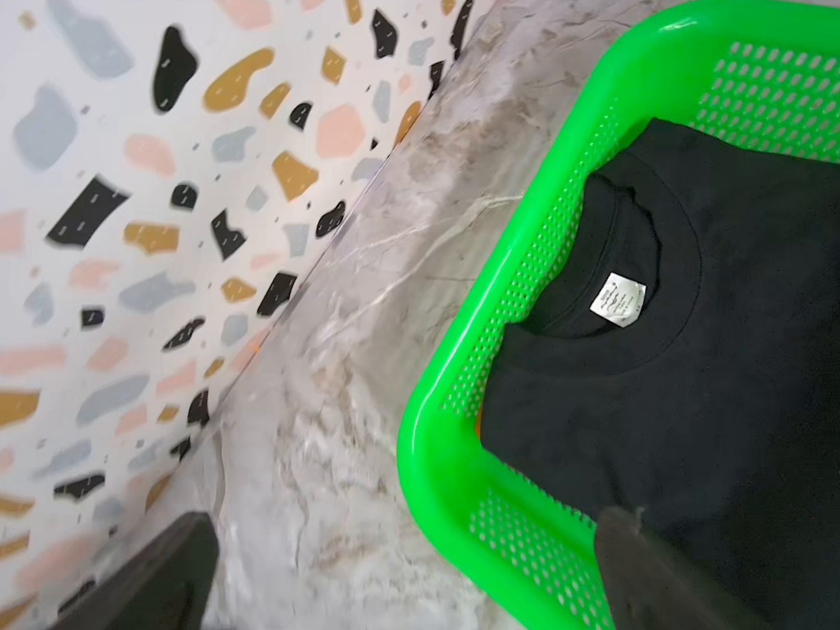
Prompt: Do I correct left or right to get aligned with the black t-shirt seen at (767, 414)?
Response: Right

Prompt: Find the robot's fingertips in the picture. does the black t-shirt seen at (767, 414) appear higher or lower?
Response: Higher

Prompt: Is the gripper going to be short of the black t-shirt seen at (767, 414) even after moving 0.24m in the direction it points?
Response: No

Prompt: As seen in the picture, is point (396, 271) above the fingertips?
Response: Yes

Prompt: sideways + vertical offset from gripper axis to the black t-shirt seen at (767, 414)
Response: Right 0.212m, down 0.069m

